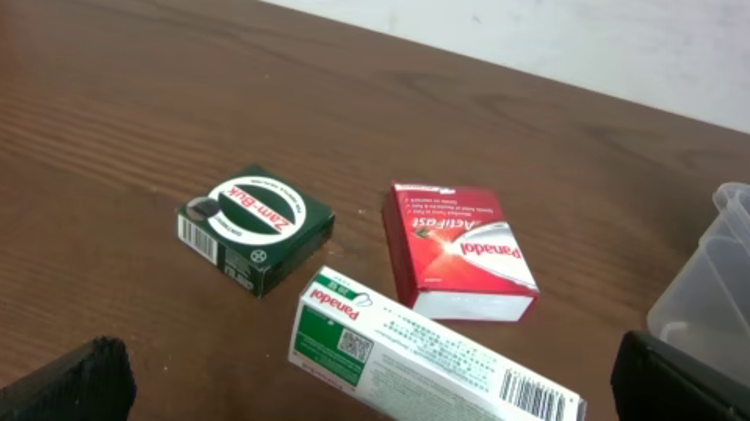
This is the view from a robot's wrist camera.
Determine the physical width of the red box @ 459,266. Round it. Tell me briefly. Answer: Approximately 8 centimetres.
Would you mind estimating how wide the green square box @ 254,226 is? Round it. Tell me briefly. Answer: Looks like 7 centimetres.
